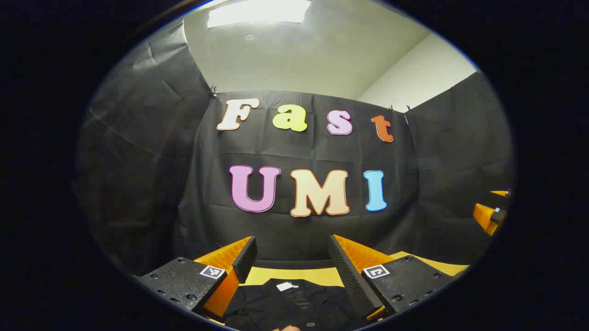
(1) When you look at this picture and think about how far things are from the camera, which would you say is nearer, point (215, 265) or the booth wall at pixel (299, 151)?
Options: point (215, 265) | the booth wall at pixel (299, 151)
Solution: point (215, 265)
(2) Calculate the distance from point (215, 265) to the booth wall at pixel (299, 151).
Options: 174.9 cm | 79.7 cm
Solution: 79.7 cm
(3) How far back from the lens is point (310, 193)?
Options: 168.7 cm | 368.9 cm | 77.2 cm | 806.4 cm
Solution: 77.2 cm
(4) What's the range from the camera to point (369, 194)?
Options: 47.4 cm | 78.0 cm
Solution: 78.0 cm
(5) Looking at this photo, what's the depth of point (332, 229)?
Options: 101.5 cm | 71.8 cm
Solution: 71.8 cm
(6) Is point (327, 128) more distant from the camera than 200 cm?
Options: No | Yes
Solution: No
